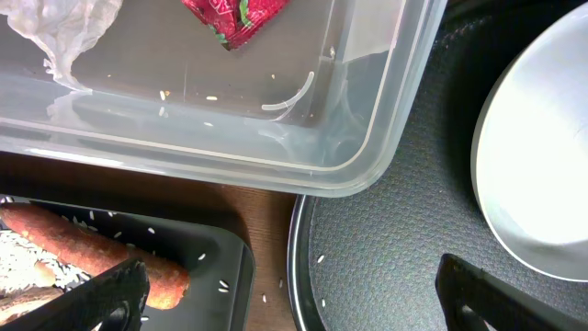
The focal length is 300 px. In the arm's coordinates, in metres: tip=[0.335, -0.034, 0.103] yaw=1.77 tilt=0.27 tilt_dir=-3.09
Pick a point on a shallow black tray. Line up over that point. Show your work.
Shallow black tray: pixel (225, 267)
Where the gripper would land: (286, 186)
Error right in the picture ≈ -0.044 m
Error up in the picture ≈ -0.060 m
Picture right, in the arm's axes = (cos(yaw), sin(yaw)) = (cos(1.77), sin(1.77)) = (-0.198, 0.980)
Picture up, in the arm's axes = (-sin(yaw), cos(yaw)) = (-0.980, -0.198)
Move = error right × picture right + error up × picture up = -0.044 × (-0.198, 0.980) + (-0.060) × (-0.980, -0.198) = (0.068, -0.031) m
New position = tip + move = (0.335, -0.034) + (0.068, -0.031) = (0.403, -0.065) m
Length of the move = √(0.068² + (-0.031)²) = 0.075 m
Lined up already (within 0.02 m)? 0.075 ≥ 0.02, so no
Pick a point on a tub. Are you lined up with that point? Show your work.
Tub: pixel (367, 156)
Where the gripper would land: (286, 186)
Error right in the picture ≈ 0.025 m
Error up in the picture ≈ 0.036 m
Picture right, in the arm's axes = (cos(yaw), sin(yaw)) = (cos(1.77), sin(1.77)) = (-0.198, 0.980)
Picture up, in the arm's axes = (-sin(yaw), cos(yaw)) = (-0.980, -0.198)
Move = error right × picture right + error up × picture up = 0.025 × (-0.198, 0.980) + 0.036 × (-0.980, -0.198) = (-0.040, 0.017) m
New position = tip + move = (0.335, -0.034) + (-0.040, 0.017) = (0.295, -0.017) m
Length of the move = √((-0.040)² + 0.017²) = 0.043 m
Lined up (within 0.02 m)? 0.043 ≥ 0.02, so no
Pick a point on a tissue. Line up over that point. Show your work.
Tissue: pixel (64, 28)
Where the gripper would land: (286, 186)
Error right in the picture ≈ -0.121 m
Error up in the picture ≈ 0.094 m
Picture right, in the arm's axes = (cos(yaw), sin(yaw)) = (cos(1.77), sin(1.77)) = (-0.198, 0.980)
Picture up, in the arm's axes = (-sin(yaw), cos(yaw)) = (-0.980, -0.198)
Move = error right × picture right + error up × picture up = -0.121 × (-0.198, 0.980) + 0.094 × (-0.980, -0.198) = (-0.068, -0.137) m
New position = tip + move = (0.335, -0.034) + (-0.068, -0.137) = (0.267, -0.171) m
Length of the move = √((-0.068)² + (-0.137)²) = 0.153 m
Lined up already (within 0.02 m)? 0.153 ≥ 0.02, so no
